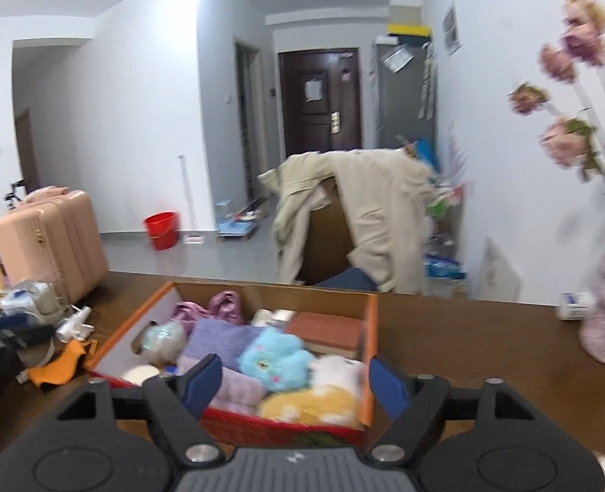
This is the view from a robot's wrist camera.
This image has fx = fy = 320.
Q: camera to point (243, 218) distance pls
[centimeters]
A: 301
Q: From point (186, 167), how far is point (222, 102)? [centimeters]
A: 76
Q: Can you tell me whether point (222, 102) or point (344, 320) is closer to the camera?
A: point (344, 320)
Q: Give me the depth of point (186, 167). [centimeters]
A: 266
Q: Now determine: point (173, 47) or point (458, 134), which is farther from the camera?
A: point (173, 47)
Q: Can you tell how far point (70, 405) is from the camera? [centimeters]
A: 6
